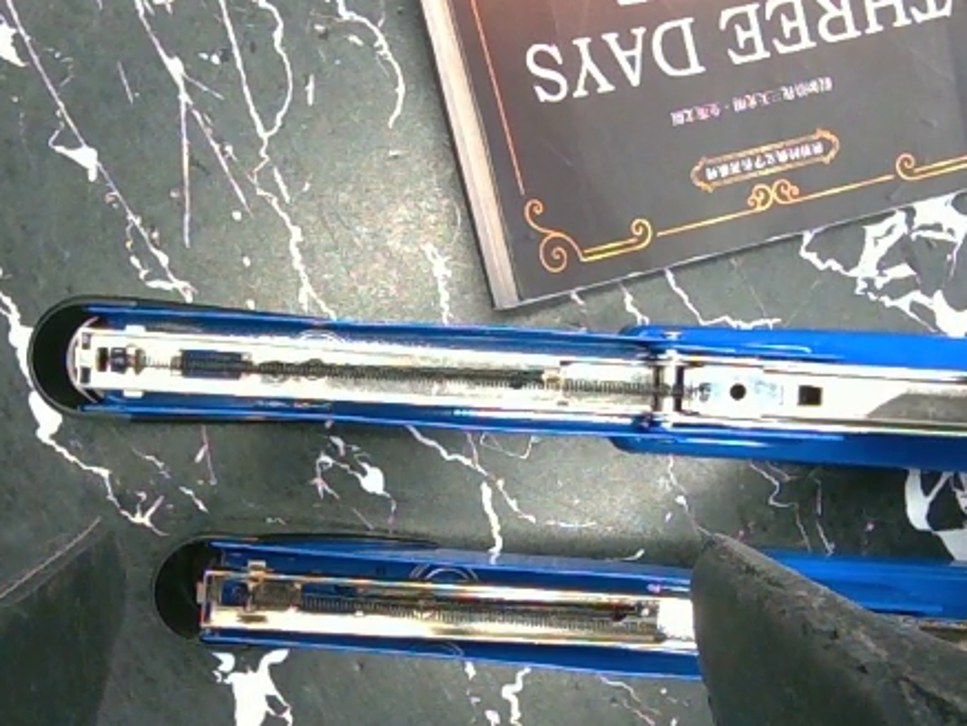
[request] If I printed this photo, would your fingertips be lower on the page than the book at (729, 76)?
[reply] yep
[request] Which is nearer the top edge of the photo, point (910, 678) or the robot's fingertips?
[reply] the robot's fingertips
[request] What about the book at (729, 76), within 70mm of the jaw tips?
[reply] nope
